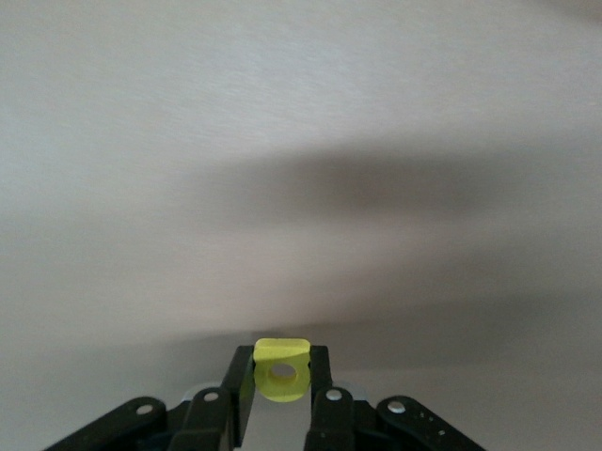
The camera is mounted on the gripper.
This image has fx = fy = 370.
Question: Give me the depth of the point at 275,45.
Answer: 0.137 metres

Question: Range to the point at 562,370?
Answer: 0.159 metres

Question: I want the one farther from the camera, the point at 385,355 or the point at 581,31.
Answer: The point at 385,355

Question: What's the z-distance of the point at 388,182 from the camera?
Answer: 0.146 metres

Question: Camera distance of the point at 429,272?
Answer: 0.154 metres

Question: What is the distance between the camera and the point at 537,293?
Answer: 0.151 metres

